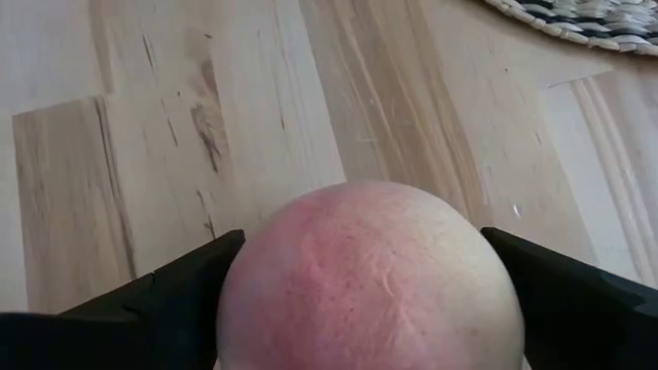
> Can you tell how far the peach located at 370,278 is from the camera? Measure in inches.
2.6
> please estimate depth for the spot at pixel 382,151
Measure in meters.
0.140
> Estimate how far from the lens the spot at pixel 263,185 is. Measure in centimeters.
13.8
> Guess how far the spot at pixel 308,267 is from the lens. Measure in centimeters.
6.8
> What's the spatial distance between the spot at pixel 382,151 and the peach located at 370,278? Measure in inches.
3.2
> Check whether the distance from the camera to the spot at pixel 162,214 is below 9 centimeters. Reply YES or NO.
NO
